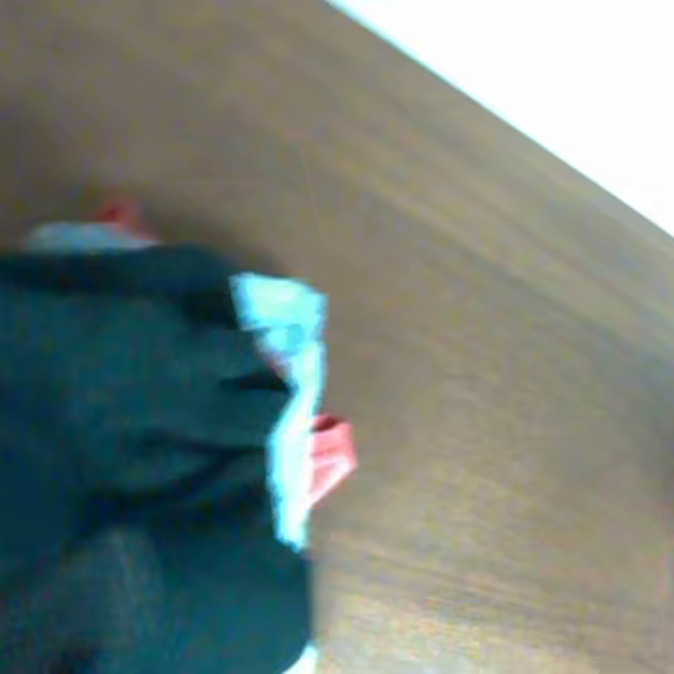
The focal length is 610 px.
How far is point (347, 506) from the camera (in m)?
0.394
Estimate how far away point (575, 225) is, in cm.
57.0
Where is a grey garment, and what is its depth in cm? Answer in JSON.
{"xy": [58, 236], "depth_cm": 32.1}
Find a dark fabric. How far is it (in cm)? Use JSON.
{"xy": [163, 377], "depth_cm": 23.3}
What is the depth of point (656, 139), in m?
0.541
